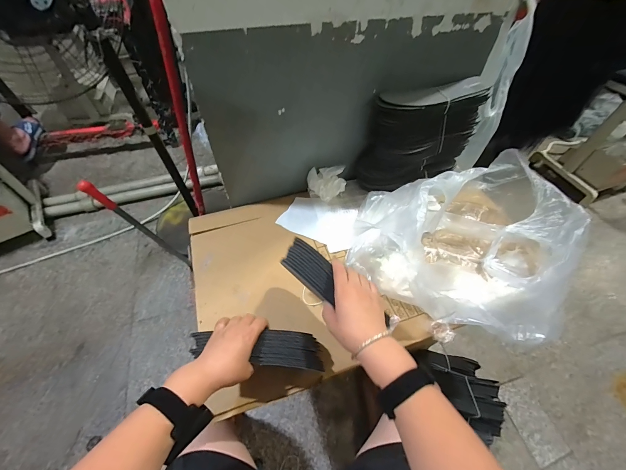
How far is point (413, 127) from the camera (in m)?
0.610
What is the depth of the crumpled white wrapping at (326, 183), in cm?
69.8
